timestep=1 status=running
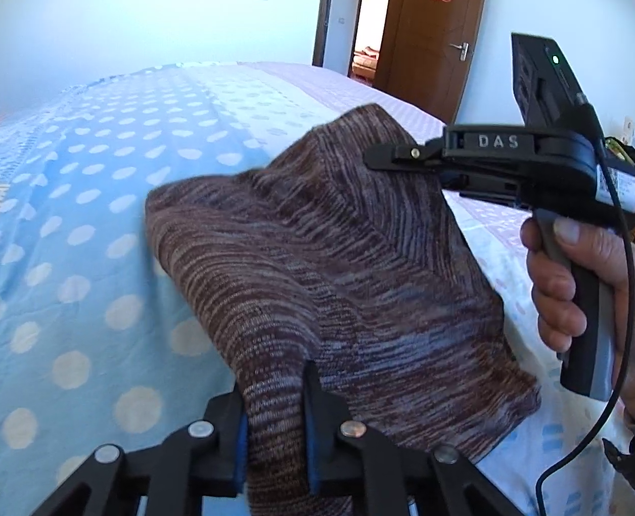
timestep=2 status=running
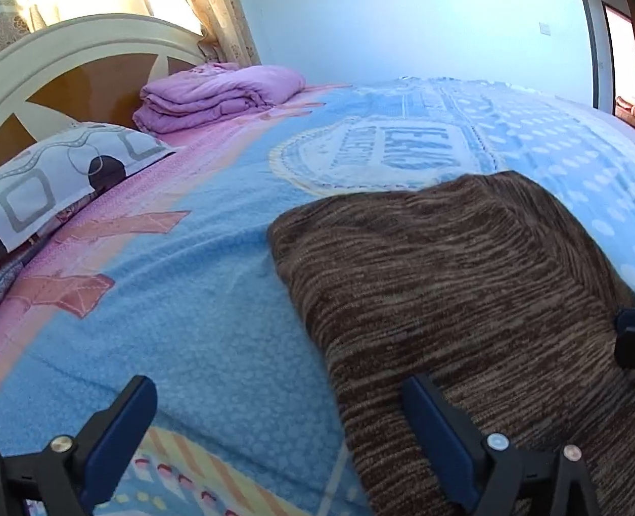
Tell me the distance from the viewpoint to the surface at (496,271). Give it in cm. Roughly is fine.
14 cm

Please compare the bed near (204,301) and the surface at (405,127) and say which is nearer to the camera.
the bed near (204,301)

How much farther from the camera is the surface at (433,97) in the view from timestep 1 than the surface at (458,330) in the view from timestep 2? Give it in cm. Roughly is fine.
199 cm

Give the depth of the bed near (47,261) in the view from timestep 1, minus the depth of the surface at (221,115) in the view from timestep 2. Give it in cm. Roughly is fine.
-62 cm

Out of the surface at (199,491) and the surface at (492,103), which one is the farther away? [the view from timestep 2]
the surface at (492,103)

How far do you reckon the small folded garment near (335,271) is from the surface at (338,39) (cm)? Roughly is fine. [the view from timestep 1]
427 cm

